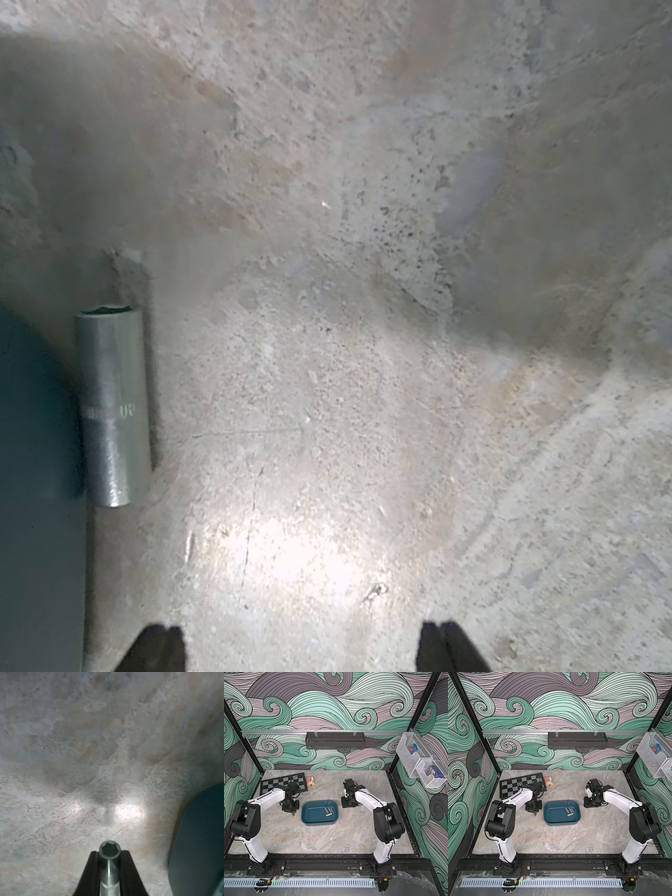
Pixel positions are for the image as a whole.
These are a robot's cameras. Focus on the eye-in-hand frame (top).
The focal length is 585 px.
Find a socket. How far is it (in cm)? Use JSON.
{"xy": [112, 407], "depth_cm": 14.4}
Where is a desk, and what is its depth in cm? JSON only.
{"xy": [527, 259], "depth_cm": 13.8}
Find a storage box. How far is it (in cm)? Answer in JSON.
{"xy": [21, 385], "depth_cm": 13.1}
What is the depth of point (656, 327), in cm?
13.7
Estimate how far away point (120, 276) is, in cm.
15.2
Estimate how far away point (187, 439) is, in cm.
15.8
